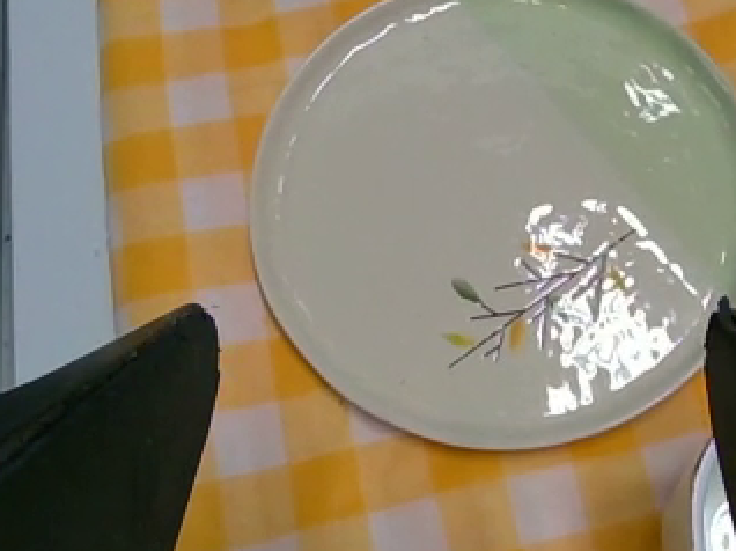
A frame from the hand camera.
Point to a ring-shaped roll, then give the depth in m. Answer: Not in this picture
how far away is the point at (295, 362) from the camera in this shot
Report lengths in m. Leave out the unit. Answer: 0.362
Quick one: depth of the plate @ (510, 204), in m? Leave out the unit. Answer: 0.367
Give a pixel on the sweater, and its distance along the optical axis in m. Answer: Not in the image
